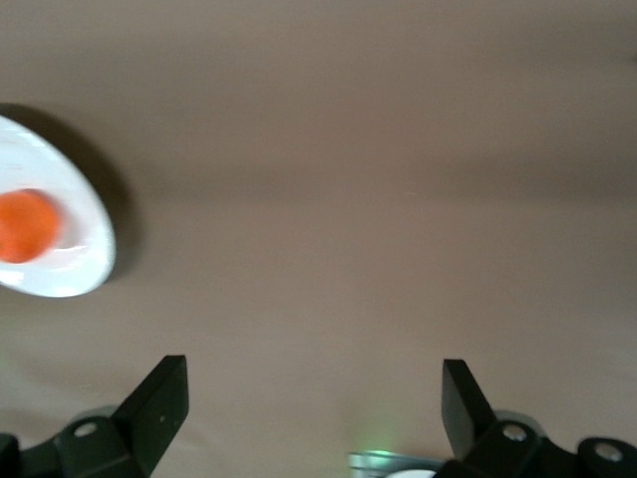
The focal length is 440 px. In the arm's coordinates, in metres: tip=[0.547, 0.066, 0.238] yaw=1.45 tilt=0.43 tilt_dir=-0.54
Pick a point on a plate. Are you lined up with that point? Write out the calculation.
Plate: pixel (70, 259)
Where the gripper would land: (383, 143)
Offset right in the image ≈ -0.351 m
Offset up in the image ≈ -0.151 m
Image right, in the arm's axes = (cos(yaw), sin(yaw)) = (cos(1.45), sin(1.45)) = (0.121, 0.993)
Image up, in the arm's axes = (-sin(yaw), cos(yaw)) = (-0.993, 0.121)
Move = offset right × image right + offset up × image up = -0.351 × (0.121, 0.993) + (-0.151) × (-0.993, 0.121) = (0.107, -0.367) m
Goal = tip + move = (0.547, 0.066) + (0.107, -0.367) = (0.654, -0.301) m
Length of the move = √(0.107² + (-0.367)²) = 0.382 m
Lined up (within 0.02 m)? 0.382 ≥ 0.02, so no
